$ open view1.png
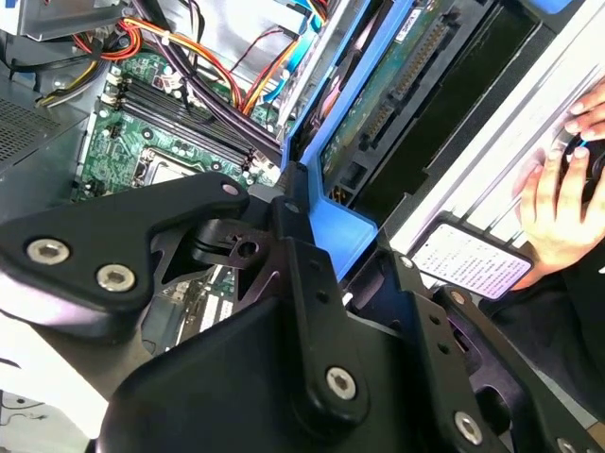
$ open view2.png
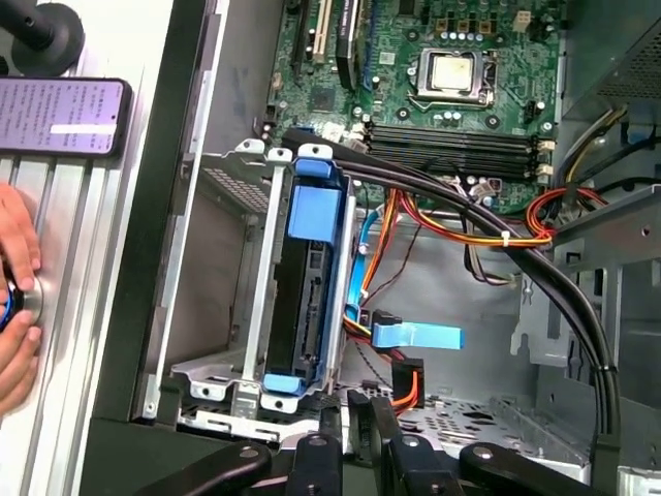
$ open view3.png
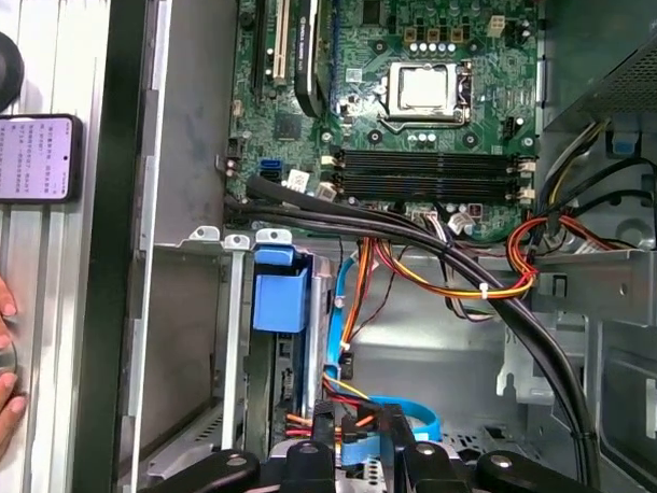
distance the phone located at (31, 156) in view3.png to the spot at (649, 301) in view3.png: 46cm.
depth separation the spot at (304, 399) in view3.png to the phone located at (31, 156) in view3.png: 17cm.
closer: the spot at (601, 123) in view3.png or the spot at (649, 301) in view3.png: The spot at (649, 301) in view3.png.
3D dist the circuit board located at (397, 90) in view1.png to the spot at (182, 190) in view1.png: 8cm.
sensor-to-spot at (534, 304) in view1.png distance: 59cm.
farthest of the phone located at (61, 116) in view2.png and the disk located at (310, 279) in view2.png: The phone.
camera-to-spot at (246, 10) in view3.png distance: 36cm.
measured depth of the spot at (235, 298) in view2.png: 35cm.
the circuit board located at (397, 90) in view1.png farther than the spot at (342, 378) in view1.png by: 6cm.
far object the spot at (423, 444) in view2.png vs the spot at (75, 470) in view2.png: The spot at (75, 470) in view2.png.
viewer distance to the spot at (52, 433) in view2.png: 36cm.
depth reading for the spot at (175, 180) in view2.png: 20cm.
